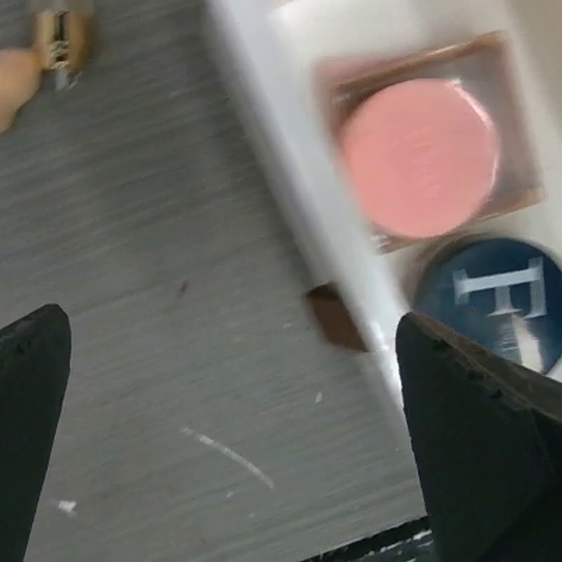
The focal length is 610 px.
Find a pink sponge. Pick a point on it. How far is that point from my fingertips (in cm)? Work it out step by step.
Where the fingertips would meet: pixel (231, 322), depth ≈ 14.9 cm
Pink sponge: pixel (421, 144), depth ≈ 20.8 cm
Ahead = object depth - fingertip depth = 20.8 - 14.9 = 5.9 cm
Right of the fingertips ≈ 6.5 cm
Down from the fingertips ≈ -5.4 cm
Total distance = sqrt(ahead^2 + right^2 + down^2) = sqrt(5.9^2 + 6.5^2 + (-5.4)^2) = 10.3 cm
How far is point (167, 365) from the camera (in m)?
0.412
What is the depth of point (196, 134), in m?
0.396
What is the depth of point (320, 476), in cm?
43.3
